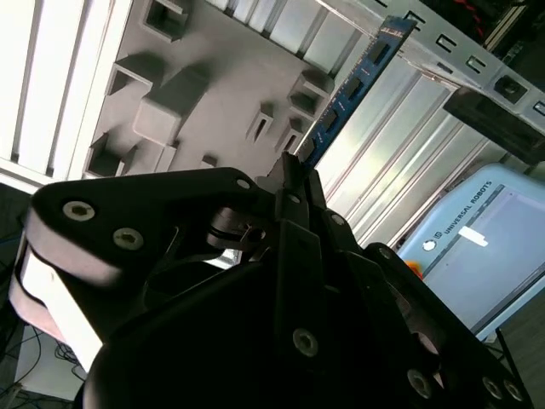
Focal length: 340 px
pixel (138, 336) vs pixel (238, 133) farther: Pixel (238, 133).
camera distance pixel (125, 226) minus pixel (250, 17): -9.6 inches.
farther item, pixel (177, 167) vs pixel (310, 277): Pixel (177, 167).
